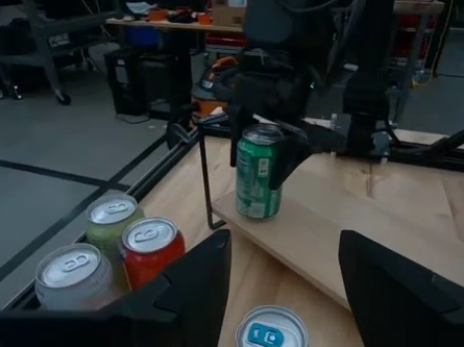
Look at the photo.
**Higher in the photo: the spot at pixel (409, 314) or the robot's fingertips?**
In the photo, the robot's fingertips appear higher than the spot at pixel (409, 314).

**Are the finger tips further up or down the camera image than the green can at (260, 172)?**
The finger tips are further down in the camera image.

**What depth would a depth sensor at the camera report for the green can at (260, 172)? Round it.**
Maybe 43 cm.

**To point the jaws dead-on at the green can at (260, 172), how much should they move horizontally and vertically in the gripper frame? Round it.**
Move 1 cm to the left and 7 cm down.

